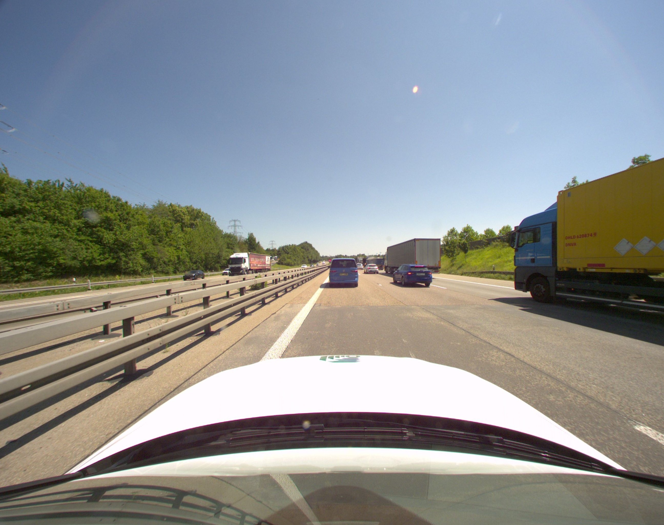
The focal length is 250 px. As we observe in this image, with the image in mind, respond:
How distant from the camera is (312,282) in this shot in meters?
19.7

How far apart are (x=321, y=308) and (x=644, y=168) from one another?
9.31m

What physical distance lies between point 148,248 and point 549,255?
51270 millimetres

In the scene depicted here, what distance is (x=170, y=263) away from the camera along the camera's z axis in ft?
153

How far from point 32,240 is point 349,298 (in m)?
30.4

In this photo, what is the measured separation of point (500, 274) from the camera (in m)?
23.5

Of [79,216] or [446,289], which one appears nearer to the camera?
[446,289]

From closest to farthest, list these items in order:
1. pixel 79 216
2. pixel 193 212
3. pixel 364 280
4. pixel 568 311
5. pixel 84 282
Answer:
pixel 568 311 → pixel 364 280 → pixel 84 282 → pixel 79 216 → pixel 193 212

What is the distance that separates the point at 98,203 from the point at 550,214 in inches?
1802

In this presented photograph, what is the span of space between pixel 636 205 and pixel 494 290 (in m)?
7.60

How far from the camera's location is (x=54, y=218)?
26682 millimetres

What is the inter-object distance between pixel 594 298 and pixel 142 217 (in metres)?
59.5

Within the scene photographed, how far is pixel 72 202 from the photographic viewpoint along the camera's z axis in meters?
29.3

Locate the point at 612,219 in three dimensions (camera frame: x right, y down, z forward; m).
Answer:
(7.73, -1.16, 6.97)

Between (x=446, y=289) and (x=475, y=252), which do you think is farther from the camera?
(x=475, y=252)

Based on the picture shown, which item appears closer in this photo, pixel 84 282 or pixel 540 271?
pixel 540 271

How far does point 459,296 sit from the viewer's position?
1100 centimetres

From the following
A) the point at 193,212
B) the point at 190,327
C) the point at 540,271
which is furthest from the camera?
the point at 193,212

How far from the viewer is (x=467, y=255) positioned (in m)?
45.4

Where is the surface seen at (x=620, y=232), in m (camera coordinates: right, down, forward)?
(7.73, -0.76, 6.77)

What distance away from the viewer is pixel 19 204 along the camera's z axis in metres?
23.7

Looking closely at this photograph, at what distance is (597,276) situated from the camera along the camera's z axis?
8.02 meters

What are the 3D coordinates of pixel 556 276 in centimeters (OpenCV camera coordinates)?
(777, 53, 880)
